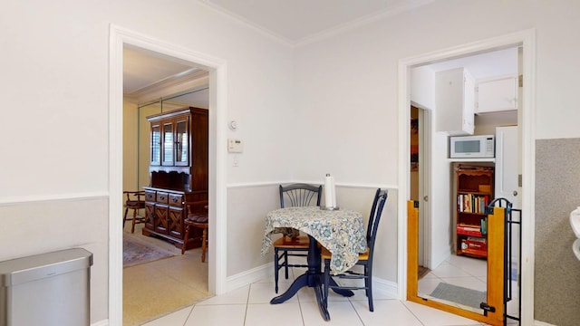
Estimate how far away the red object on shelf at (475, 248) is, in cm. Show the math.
Endpoints: (460, 247), (487, 247)
Actual size ≈ 36.2 cm
Apparent size = 487 - 460 = 27 px
Focal length ≈ 300 px
Depth = focal length × actual size / apparent size = 300 × 36.2 / 27 = 402.2 cm
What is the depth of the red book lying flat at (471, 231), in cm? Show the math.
Endpoints: (456, 229), (482, 232)
Actual size ≈ 35.8 cm
Apparent size = √((482 - 456)² + (232 - 229)²) = 26 px
Depth = focal length × actual size / apparent size = 300 × 35.8 / 26 = 413.1 cm
